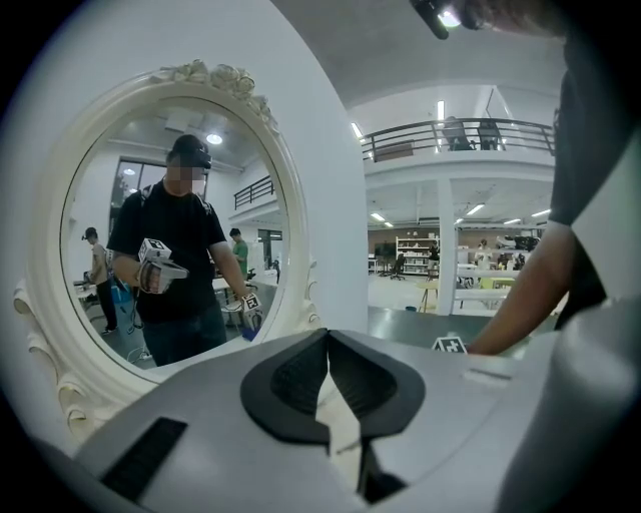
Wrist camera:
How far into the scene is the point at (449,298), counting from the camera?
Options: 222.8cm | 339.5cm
222.8cm
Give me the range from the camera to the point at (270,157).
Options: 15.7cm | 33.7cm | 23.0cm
33.7cm
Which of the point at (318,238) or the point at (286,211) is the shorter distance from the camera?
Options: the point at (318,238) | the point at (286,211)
the point at (286,211)
